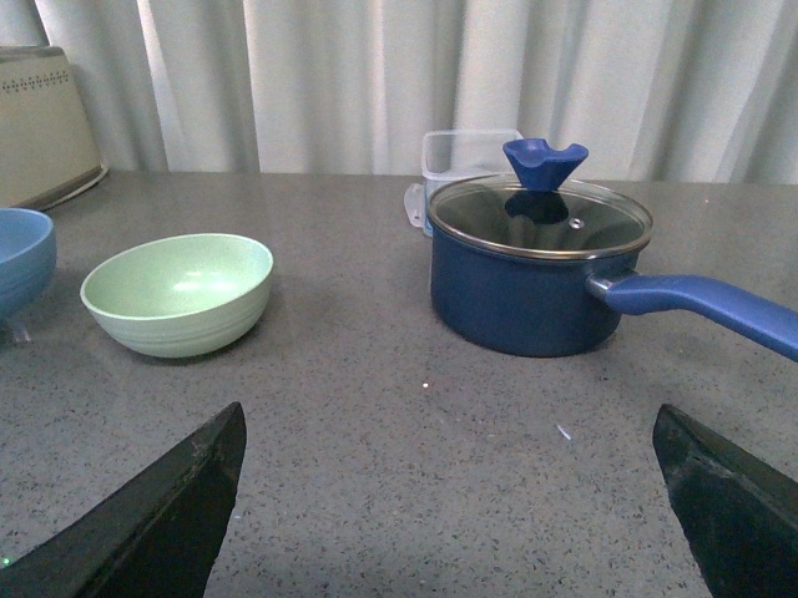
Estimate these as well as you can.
How much more forward travel do the fingers need to be level with the long blue handle at [757, 318] (cm)?
13.6 cm
How far from the tips of my gripper is the green bowl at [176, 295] (cm)?
37.9 cm
Could you work out how far sideways the hand has to go to line up with the dark blue saucepan (cm)?
right 8.3 cm
Would moving the gripper 50 cm in its pointing direction leave it still before the dark blue saucepan?
no
How should I move, left or right, to get my gripper in line with the long blue handle at [757, 318]?
right
